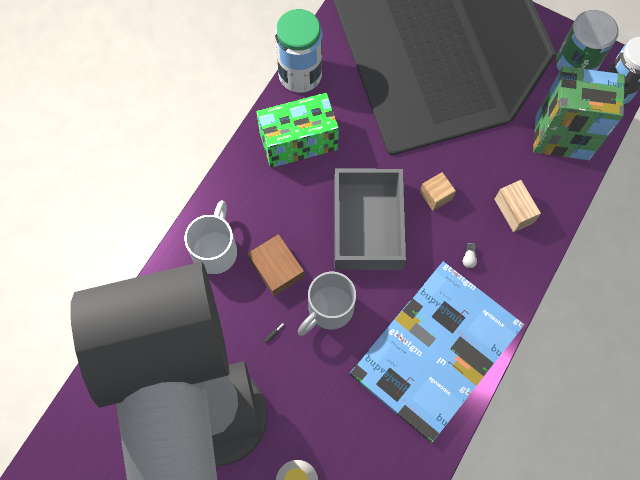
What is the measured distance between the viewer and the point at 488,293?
4.206ft

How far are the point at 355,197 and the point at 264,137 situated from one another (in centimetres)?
18.1

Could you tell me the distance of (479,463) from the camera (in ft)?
6.92

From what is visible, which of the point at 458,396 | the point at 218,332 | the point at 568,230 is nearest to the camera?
the point at 218,332

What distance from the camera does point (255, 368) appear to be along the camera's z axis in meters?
1.24

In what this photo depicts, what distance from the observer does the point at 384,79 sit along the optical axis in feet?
4.57

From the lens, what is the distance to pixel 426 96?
138.1 cm

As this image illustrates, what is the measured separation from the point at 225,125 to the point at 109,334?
1.79 meters

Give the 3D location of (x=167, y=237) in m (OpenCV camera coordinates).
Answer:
(-0.248, -0.004, 1.311)

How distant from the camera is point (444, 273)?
1275 mm

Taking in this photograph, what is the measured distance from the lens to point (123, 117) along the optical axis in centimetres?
243.3

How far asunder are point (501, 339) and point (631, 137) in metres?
1.42

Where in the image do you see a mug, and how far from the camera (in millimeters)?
(329, 302), 1272 millimeters

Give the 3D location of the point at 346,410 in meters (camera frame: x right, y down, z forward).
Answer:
(0.040, 0.259, 1.222)

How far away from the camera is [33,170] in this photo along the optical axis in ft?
7.79

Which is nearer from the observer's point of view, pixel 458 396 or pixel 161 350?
pixel 161 350

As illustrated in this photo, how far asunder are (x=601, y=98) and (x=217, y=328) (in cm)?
76.2

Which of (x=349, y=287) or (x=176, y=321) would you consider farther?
(x=349, y=287)
